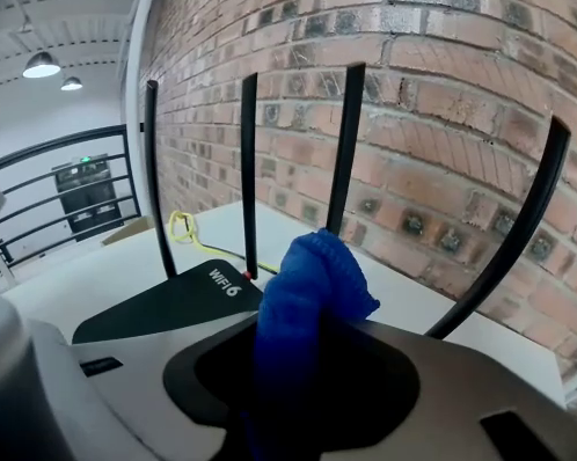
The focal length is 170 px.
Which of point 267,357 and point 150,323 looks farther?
point 150,323

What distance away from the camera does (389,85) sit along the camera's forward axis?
191mm

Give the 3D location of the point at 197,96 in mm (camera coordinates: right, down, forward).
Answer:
(-346, -497, 515)

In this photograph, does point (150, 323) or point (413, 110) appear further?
point (413, 110)

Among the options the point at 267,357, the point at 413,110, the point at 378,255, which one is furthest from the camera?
the point at 378,255

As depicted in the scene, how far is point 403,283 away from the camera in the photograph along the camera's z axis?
264mm

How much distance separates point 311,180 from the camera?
0.345 meters

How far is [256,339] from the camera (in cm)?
8.1

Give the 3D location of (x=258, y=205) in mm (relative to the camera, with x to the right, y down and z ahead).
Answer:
(-78, -65, 452)

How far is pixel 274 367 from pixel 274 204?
0.387 metres

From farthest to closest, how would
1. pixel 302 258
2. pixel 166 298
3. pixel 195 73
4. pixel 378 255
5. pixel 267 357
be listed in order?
1. pixel 195 73
2. pixel 378 255
3. pixel 166 298
4. pixel 302 258
5. pixel 267 357

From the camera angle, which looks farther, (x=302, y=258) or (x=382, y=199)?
(x=382, y=199)

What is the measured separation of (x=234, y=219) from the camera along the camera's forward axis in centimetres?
37.7

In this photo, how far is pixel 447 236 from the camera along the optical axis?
8.44 inches

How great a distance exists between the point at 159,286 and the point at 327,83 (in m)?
0.387

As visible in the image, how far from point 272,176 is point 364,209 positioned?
22.7 centimetres

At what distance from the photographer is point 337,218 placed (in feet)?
0.337

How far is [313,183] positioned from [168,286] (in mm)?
298

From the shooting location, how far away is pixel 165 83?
0.699 meters

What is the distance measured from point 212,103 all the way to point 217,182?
26.9 cm

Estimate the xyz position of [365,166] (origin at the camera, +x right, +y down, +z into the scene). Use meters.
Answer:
(0.128, -0.107, 0.266)

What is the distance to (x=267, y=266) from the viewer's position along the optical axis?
0.858ft

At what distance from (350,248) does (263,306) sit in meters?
0.286
